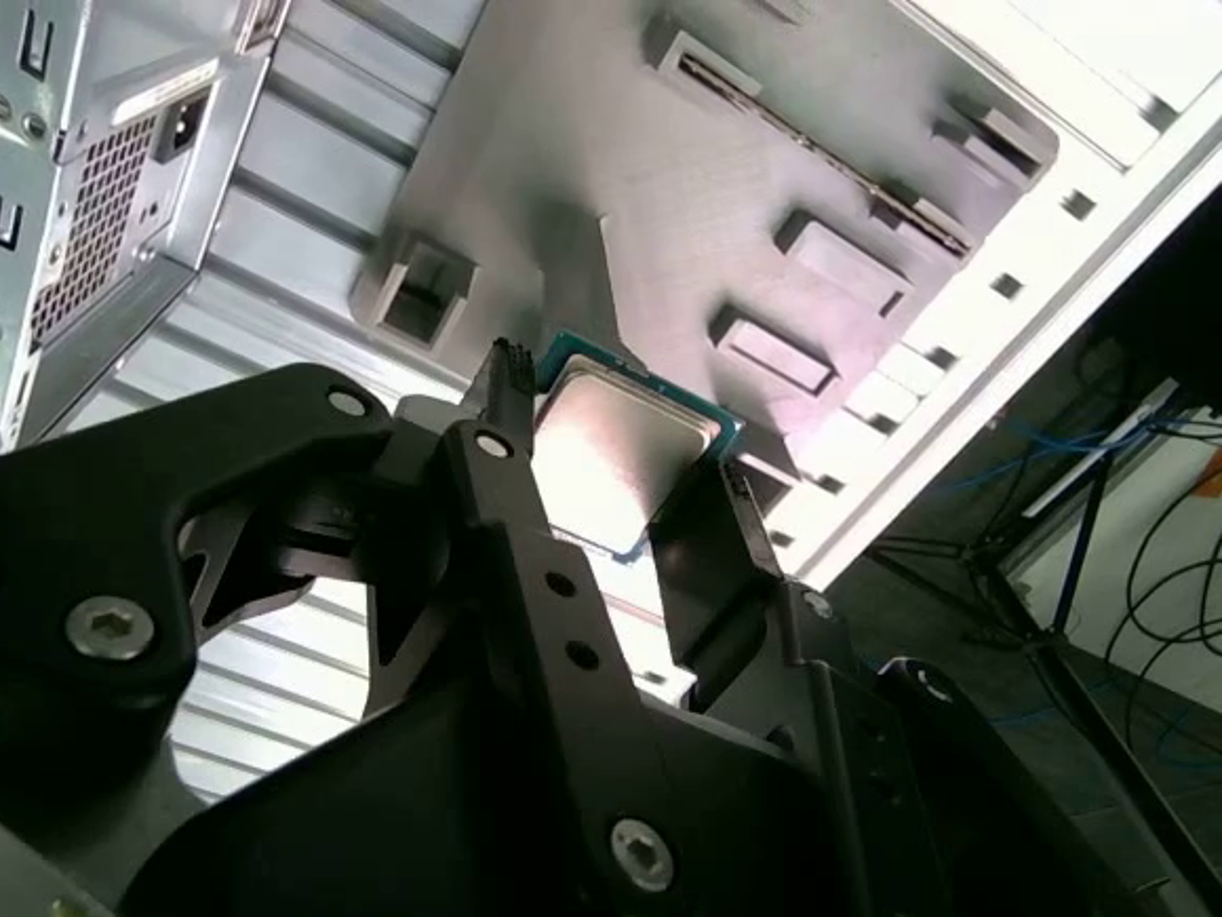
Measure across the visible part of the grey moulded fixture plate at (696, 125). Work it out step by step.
True size ~ 21.8 cm
Opposite edges: (423, 143), (977, 244)
Size in pixels = sqrt((977 - 423)**2 + (244 - 143)**2) = 563 px
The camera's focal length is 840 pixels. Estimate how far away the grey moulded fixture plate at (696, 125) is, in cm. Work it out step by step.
Distance = focal length * true size / size in pixels = 840 * 21.8 / 563 = 32.5 cm
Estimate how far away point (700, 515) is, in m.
0.151
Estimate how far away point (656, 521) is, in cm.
16.2
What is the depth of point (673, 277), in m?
0.352
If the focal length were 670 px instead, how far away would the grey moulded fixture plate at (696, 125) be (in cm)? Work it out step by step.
Distance = focal length * true size / size in pixels = 670 * 21.8 / 563 = 25.9 cm
